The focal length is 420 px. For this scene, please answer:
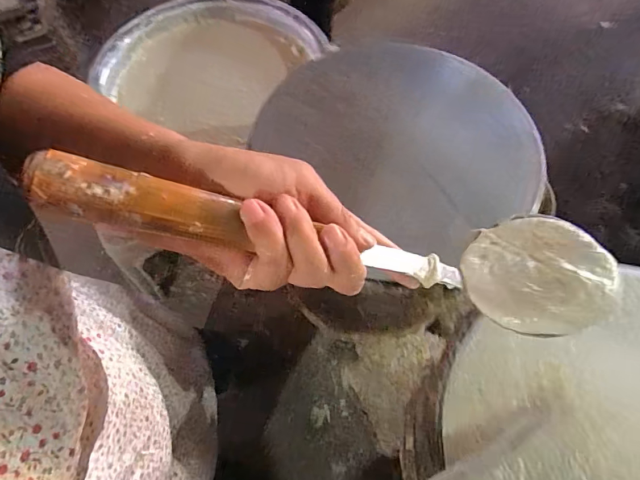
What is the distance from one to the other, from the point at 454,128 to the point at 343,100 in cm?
16.3

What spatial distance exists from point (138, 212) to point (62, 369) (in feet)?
0.38

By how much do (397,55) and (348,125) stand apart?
180mm

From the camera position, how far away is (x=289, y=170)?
23.6cm

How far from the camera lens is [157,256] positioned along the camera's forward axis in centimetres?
141.4

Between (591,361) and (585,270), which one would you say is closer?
(585,270)

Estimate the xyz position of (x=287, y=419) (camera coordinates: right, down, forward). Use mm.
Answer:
(-101, 555, 1300)

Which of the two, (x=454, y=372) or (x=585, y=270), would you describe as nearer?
(x=585, y=270)

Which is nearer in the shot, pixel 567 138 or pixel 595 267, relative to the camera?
pixel 595 267

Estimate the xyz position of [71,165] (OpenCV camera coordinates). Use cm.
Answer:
(-10.9, -3.3, 18.5)

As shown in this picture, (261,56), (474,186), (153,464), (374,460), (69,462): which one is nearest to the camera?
(69,462)

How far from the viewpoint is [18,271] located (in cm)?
23.1

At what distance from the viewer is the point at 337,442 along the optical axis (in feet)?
4.03

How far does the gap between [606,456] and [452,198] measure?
0.32 m

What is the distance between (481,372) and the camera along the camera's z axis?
44.6cm

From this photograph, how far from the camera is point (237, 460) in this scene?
127.5cm

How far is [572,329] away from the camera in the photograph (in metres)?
0.28

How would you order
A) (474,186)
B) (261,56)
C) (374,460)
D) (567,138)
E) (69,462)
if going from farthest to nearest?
(567,138)
(374,460)
(261,56)
(474,186)
(69,462)

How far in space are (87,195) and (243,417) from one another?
1285mm

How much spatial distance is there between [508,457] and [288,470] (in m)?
1.00

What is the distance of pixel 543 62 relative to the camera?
1.88 m

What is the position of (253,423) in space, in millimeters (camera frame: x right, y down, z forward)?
(-209, 574, 1315)

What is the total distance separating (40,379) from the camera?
22.3 centimetres
